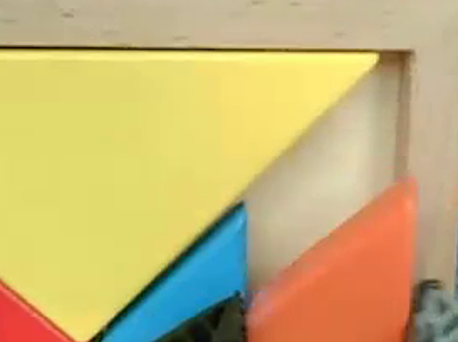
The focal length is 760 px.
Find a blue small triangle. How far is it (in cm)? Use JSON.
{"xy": [210, 272], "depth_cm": 12.5}
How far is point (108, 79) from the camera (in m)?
0.114
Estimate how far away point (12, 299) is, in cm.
12.5
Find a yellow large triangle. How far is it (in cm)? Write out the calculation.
Location: (71, 166)
Opposite edges: (55, 324), (57, 50)
Span in the image = √((57 - 55)² + (324 - 50)²) = 274 px
Real span ≈ 4.5 cm
Distance from the camera = focal length × real span / span in the image = 760 × 4.5 / 274 = 12.5 cm
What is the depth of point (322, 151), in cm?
12.6
